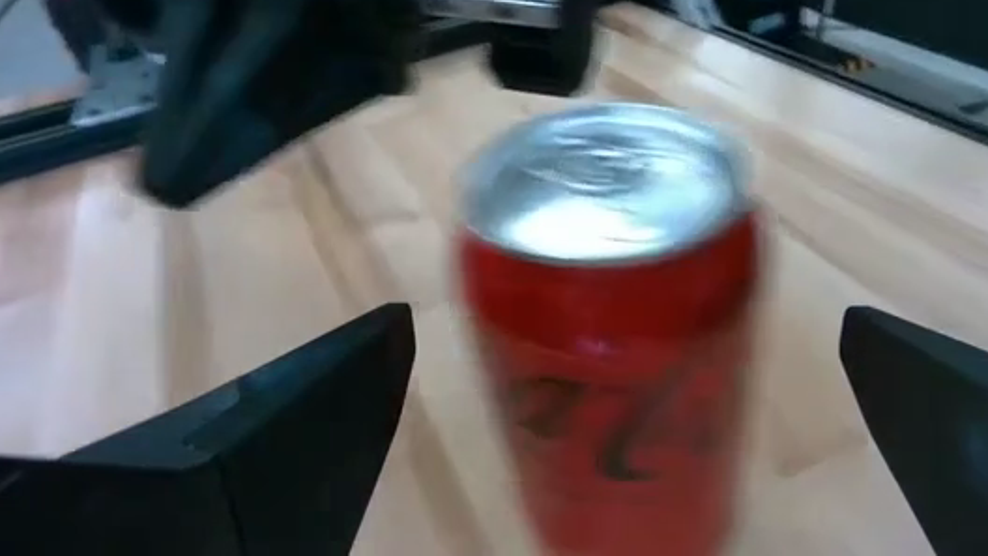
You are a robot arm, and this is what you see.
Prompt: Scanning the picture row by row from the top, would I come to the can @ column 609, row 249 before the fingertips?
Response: Yes.

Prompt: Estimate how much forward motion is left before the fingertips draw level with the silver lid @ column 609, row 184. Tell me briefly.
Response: The silver lid @ column 609, row 184: 0.020 metres.

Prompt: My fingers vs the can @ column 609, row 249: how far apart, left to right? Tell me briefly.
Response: Approximately 0.004 metres left.

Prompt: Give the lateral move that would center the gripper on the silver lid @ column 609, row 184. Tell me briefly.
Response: Around 0.003 metres left.

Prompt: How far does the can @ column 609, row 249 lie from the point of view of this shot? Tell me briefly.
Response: Close to 0.105 metres.

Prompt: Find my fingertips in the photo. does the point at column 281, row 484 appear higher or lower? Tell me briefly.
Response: In the photo, the point at column 281, row 484 appears lower than the fingertips.

